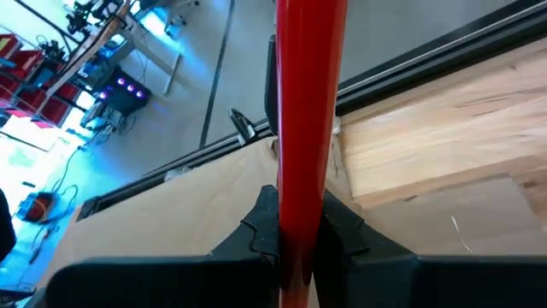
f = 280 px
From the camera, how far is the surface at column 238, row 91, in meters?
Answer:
2.194 meters
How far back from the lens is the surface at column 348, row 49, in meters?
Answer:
1.694 meters
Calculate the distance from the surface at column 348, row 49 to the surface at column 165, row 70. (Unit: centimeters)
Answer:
228.5 centimeters
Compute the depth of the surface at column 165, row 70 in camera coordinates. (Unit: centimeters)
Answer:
319.6 centimeters
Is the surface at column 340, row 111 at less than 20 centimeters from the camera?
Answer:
no
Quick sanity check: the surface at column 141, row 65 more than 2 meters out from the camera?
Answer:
yes
